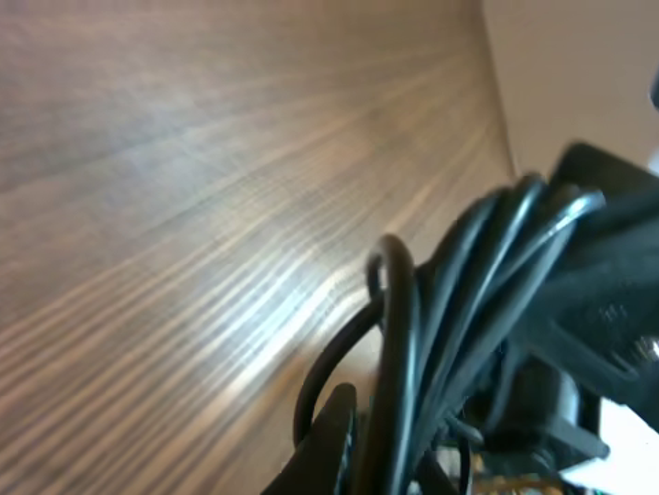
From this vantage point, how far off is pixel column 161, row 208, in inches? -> approximately 9.6 inches
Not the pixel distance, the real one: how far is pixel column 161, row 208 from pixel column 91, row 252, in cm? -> approximately 4.2 centimetres
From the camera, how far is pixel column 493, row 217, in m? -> approximately 0.091 metres
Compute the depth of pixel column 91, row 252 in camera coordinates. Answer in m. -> approximately 0.215 metres
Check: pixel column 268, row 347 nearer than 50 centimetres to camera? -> yes
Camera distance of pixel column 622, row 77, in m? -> approximately 0.629 metres
